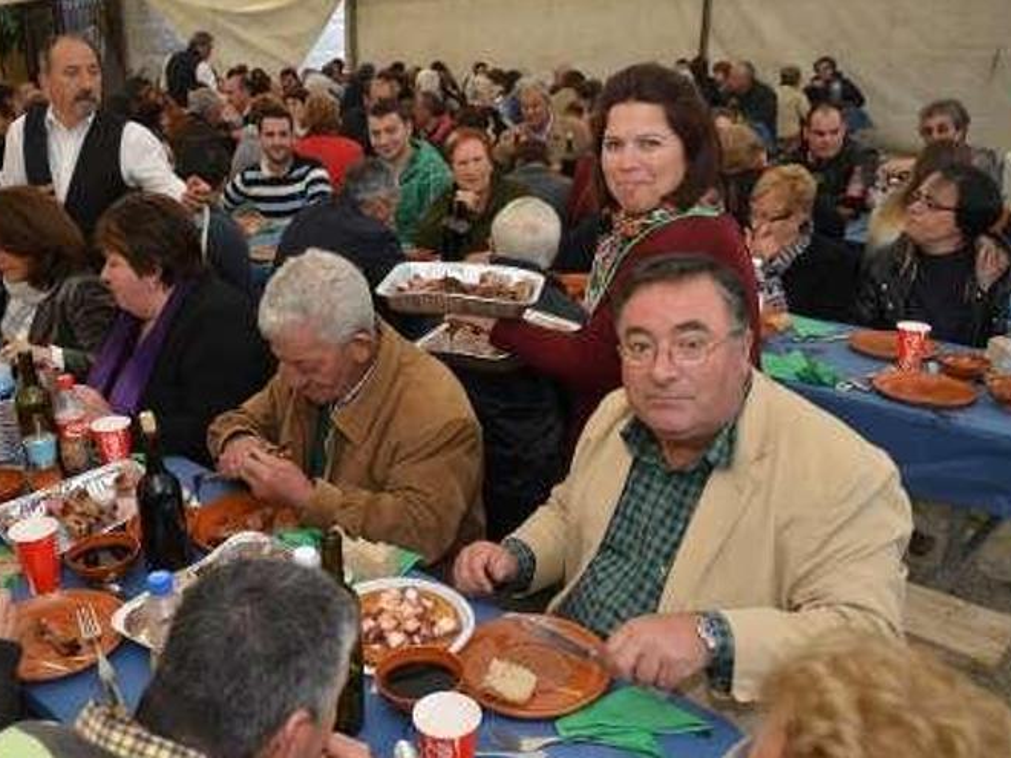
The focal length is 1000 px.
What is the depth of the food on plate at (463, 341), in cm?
347.5
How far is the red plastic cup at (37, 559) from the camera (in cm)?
232.2
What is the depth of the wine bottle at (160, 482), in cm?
239.8
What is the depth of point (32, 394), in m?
3.080
